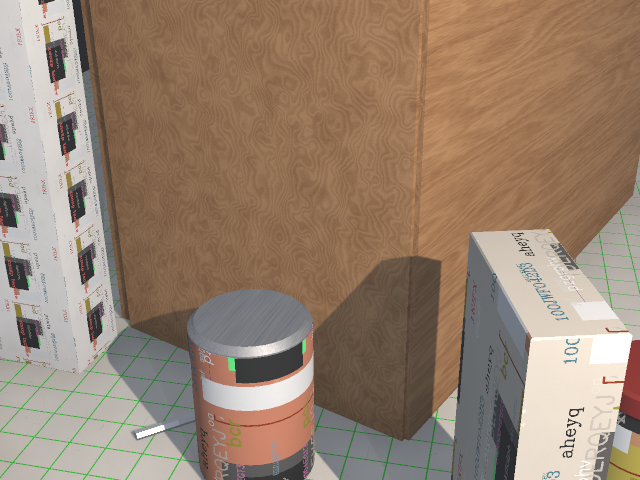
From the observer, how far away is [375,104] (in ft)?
1.518

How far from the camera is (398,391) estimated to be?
1.747 feet

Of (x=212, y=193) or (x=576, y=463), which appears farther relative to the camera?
(x=212, y=193)

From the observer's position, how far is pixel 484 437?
0.394 m

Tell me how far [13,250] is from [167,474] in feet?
0.657

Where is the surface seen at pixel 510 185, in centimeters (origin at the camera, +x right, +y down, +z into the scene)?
(13.8, -3.9, 59.1)

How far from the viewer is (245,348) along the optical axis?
452mm

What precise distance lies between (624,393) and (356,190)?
188 millimetres

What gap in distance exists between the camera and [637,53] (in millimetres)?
796

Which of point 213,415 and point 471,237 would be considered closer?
point 471,237

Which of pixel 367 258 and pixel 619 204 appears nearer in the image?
pixel 367 258

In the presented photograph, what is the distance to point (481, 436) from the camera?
1.311 ft

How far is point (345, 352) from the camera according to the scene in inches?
21.55

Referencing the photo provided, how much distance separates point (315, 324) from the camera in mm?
554

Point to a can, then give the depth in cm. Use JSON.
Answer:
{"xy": [253, 386], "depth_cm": 45.9}

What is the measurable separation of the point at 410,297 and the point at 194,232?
176 mm

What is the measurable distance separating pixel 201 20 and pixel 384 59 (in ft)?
0.440

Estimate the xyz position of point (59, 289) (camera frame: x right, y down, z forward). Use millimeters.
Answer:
(-188, 36, 590)
